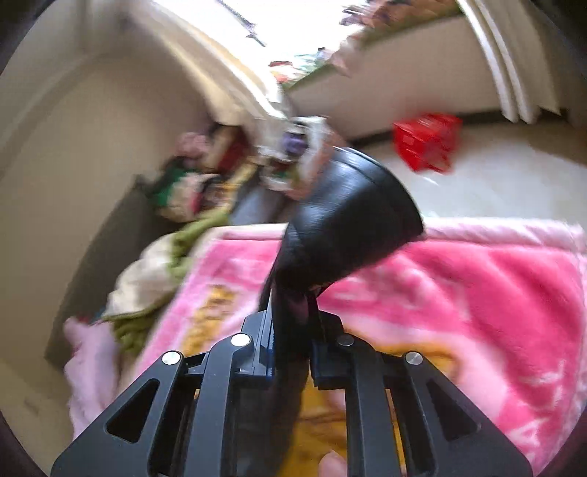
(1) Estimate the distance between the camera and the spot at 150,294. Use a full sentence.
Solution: From the lens, the spot at 150,294 is about 73.1 cm away.
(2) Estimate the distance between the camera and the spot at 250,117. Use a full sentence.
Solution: From the lens, the spot at 250,117 is about 144.7 cm away.
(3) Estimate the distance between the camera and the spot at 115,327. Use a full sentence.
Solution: From the lens, the spot at 115,327 is about 68.5 cm away.
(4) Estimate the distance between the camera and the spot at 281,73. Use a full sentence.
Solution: From the lens, the spot at 281,73 is about 136.8 cm away.
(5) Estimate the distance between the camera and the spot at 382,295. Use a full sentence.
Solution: From the lens, the spot at 382,295 is about 21.3 cm away.
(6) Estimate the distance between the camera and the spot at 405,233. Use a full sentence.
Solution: From the lens, the spot at 405,233 is about 7.1 cm away.
